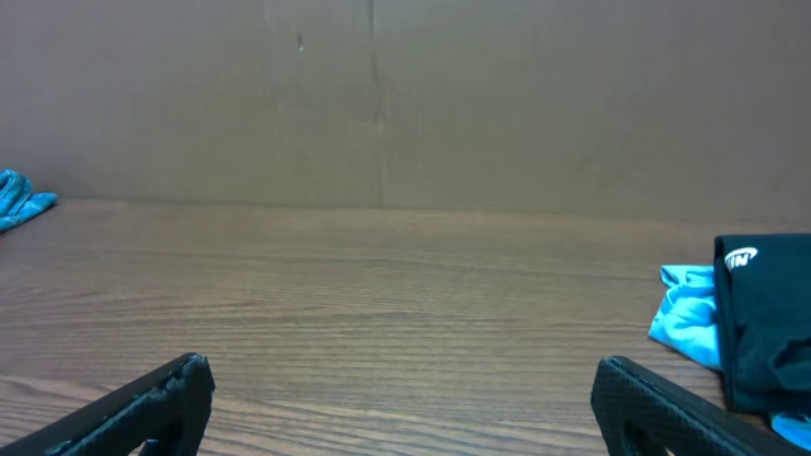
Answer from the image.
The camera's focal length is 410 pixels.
The white logo is at a depth of 352 millimetres.
The arm's lateral step to align the jaws with the white logo is 290 millimetres right.
